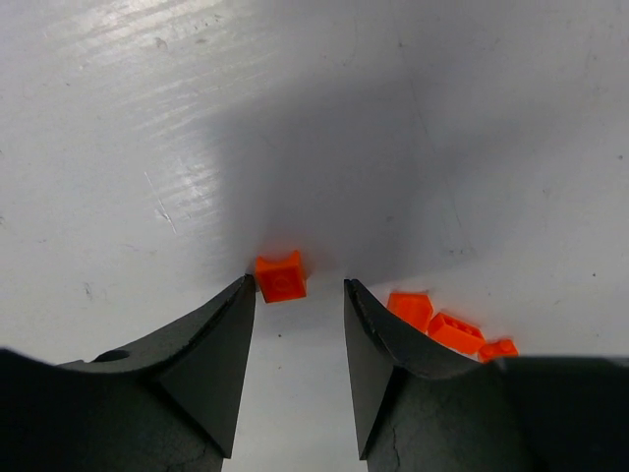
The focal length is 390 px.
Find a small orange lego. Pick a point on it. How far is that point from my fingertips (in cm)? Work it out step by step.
Where the fingertips would meet: pixel (297, 284), depth: about 14.9 cm
Small orange lego: pixel (280, 276), depth: about 14.1 cm
Forward = object depth - fingertip depth = 14.1 - 14.9 = -0.8 cm
Right of the fingertips: about -0.6 cm
Down from the fingertips: about -0.4 cm
Straight-line distance = sqrt(forward^2 + right^2 + down^2) = sqrt((-0.8)^2 + (-0.6)^2 + (-0.4)^2) = 1.1 cm
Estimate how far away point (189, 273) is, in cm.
14.8
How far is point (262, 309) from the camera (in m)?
0.159
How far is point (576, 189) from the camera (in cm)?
13.2
